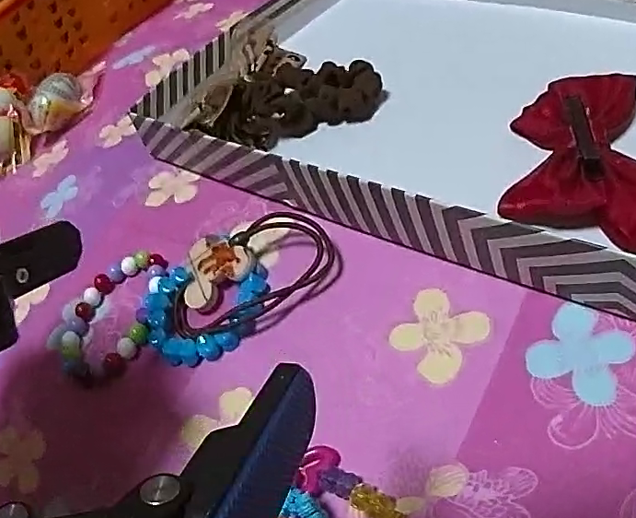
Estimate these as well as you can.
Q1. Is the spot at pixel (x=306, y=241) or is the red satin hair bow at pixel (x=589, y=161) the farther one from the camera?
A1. spot at pixel (x=306, y=241)

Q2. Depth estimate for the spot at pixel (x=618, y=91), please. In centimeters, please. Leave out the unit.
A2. 23.7

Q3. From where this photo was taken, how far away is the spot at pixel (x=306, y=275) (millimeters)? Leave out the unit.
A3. 239

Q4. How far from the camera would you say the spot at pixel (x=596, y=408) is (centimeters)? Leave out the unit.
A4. 16.7

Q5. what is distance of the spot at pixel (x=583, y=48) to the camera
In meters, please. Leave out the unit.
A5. 0.299

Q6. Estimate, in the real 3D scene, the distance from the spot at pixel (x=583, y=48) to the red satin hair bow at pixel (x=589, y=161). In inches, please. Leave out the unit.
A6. 5.3

